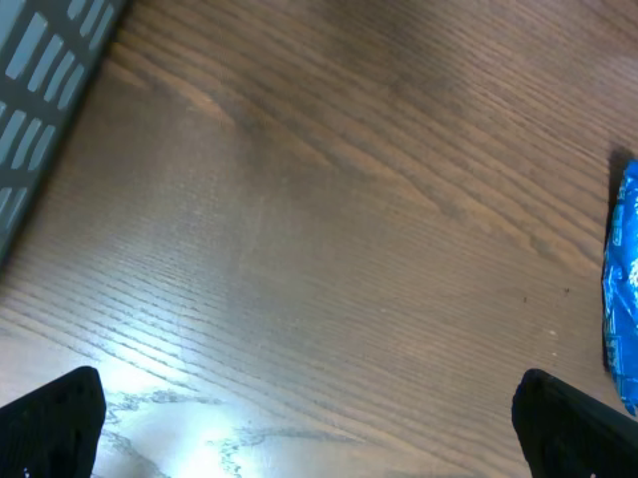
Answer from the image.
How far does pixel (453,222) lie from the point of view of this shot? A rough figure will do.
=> Around 33 centimeters.
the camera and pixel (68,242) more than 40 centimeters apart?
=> no
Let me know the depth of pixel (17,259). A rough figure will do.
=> About 26 centimeters from the camera.
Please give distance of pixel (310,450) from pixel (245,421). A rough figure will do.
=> Close to 5 centimeters.
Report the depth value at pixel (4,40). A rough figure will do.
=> I'd estimate 16 centimeters.
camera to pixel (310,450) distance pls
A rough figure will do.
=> Its depth is about 31 centimeters.
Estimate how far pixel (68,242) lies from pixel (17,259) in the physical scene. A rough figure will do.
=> approx 3 centimeters
